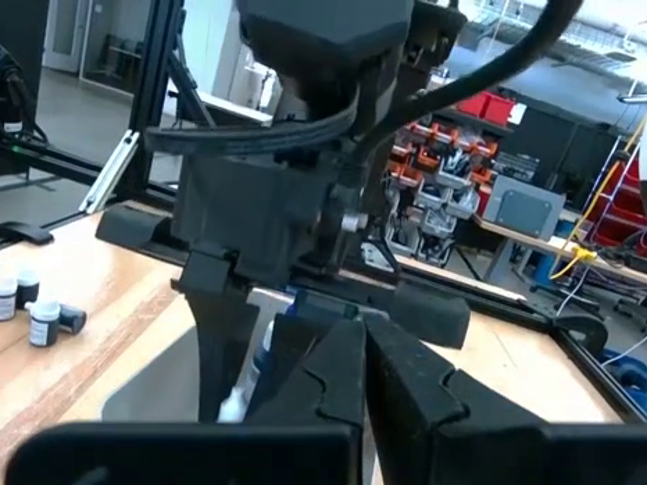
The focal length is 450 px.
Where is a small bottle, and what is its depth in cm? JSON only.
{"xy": [3, 291], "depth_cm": 35.1}
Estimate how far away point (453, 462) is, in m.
0.05
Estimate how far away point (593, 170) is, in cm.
376.8
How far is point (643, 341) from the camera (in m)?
3.19
